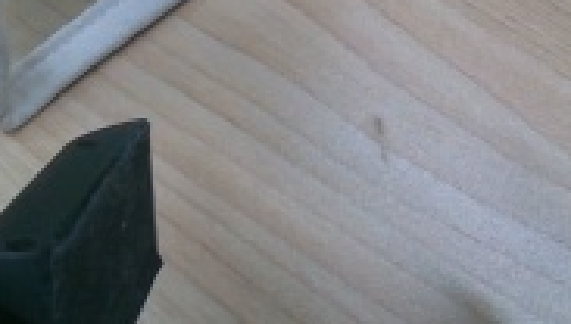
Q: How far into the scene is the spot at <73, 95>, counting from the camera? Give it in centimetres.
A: 14.5 cm.
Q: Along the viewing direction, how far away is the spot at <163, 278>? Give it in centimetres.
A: 12.9 cm.
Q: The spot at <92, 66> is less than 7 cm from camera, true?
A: No.
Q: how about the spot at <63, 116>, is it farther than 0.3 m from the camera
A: No.
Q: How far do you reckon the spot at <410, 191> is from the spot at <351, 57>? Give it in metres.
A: 0.034 m.
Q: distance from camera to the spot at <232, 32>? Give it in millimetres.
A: 151 mm.
